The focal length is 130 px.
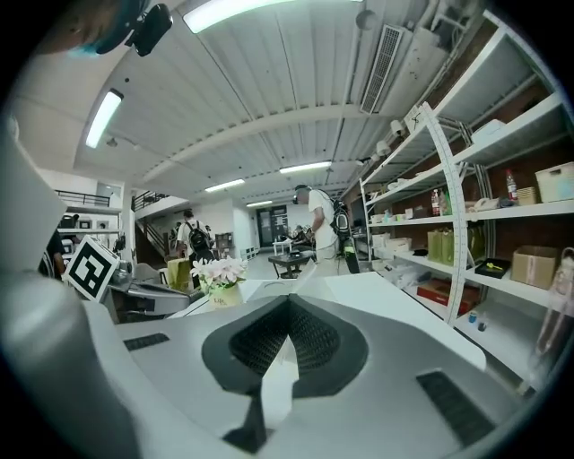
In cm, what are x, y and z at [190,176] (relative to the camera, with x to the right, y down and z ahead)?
(-266.1, -147.7, 313.1)

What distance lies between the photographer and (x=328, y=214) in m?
1.323

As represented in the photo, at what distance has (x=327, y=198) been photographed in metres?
1.383

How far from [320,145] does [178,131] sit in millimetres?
2833

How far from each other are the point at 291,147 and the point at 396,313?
3.217 m

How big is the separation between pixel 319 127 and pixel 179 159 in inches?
108.93

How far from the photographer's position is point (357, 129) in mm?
2161

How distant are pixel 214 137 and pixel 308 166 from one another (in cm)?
200.2

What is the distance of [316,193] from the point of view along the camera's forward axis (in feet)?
4.560

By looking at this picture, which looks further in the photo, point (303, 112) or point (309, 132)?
point (309, 132)

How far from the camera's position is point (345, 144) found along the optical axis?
271.4 centimetres

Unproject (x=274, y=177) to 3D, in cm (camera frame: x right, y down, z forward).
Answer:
(-41.7, -168.4, 423.1)

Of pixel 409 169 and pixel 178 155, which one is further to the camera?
pixel 178 155

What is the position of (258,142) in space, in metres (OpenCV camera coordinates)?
(-0.588, -1.764, 2.457)

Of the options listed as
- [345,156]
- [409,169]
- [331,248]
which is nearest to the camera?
[331,248]

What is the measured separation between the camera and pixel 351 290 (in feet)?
1.637

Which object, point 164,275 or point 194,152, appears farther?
point 194,152

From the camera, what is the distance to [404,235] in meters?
2.073

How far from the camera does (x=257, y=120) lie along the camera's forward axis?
70.68 inches

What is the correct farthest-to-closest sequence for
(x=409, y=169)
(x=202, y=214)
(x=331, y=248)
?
(x=202, y=214)
(x=409, y=169)
(x=331, y=248)

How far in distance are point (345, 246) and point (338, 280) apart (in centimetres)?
68.5

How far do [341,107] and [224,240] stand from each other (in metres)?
5.429

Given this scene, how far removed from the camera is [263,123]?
1780 mm
